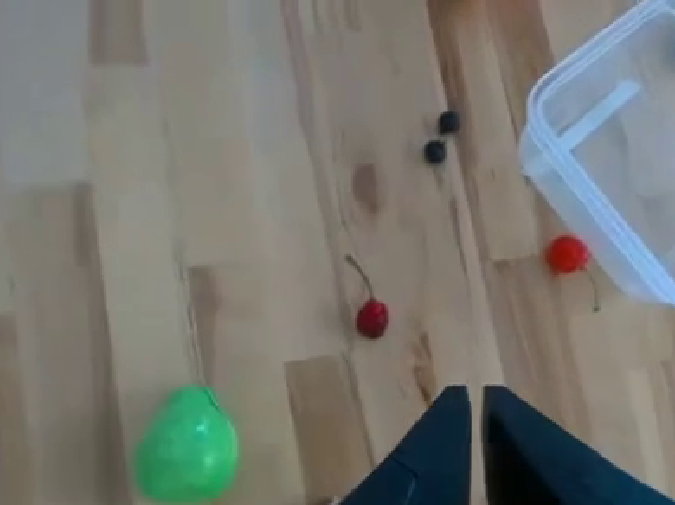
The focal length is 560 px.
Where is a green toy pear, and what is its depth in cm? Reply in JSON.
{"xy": [187, 450], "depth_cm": 26.4}
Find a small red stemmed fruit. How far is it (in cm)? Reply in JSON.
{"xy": [372, 317], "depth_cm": 33.8}
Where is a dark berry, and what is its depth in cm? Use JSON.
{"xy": [435, 147], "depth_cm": 36.8}
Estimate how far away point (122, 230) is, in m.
0.319
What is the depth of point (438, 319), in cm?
35.6
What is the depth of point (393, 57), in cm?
37.6
